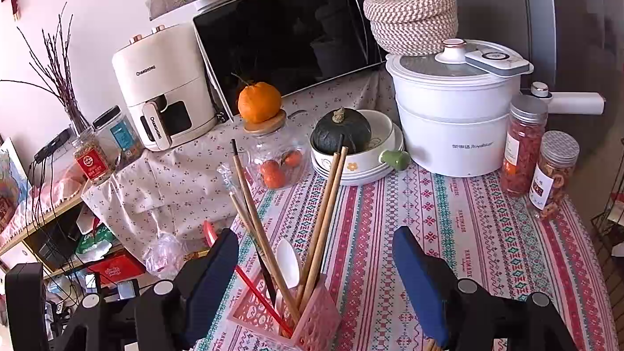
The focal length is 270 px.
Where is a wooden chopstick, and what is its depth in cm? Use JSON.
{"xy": [310, 286], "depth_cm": 22.8}
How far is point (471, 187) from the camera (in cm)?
38.7
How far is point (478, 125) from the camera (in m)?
0.330
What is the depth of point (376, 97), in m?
0.689
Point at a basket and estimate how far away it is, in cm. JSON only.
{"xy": [410, 18], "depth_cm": 34.9}
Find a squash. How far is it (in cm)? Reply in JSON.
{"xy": [346, 122], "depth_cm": 45.3}
